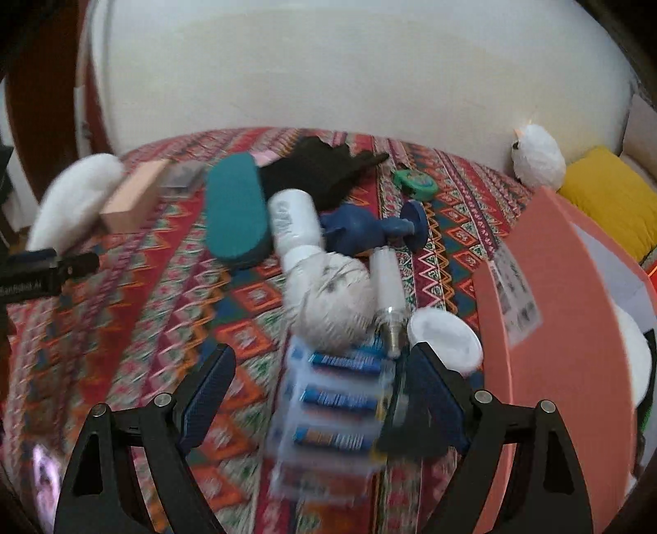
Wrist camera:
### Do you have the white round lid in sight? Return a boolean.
True

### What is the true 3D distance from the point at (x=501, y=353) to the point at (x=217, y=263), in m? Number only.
0.271

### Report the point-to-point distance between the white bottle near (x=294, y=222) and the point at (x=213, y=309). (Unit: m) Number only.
0.102

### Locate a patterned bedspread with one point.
(x=123, y=312)

